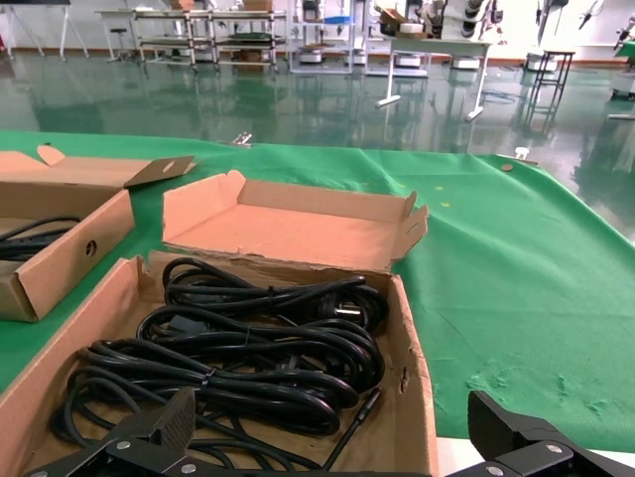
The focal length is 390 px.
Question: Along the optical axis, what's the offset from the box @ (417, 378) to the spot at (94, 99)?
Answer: 335.5 cm

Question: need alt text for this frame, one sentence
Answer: Open cardboard boxes of coiled black cables sit on a green-covered table in a robotics workspace.

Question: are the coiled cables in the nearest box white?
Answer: No, they're black

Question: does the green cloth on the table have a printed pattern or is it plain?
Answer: Plain, with some wrinkles

